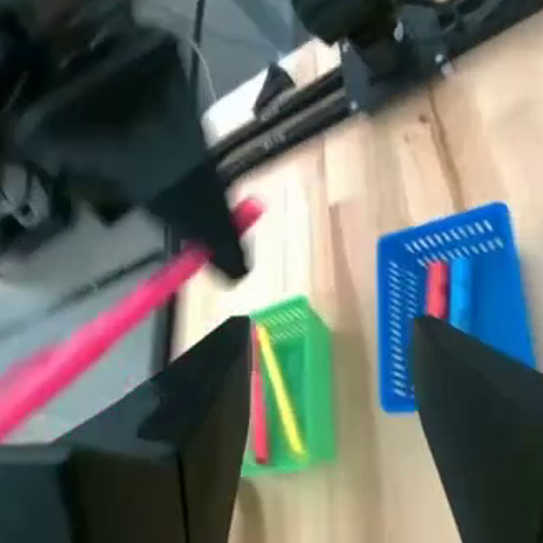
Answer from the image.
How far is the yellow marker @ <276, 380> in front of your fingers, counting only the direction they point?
approx. 13.7 in

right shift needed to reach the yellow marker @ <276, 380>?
nope

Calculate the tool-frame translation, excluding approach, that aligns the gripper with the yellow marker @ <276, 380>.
0.8 in to the left, 9.4 in down

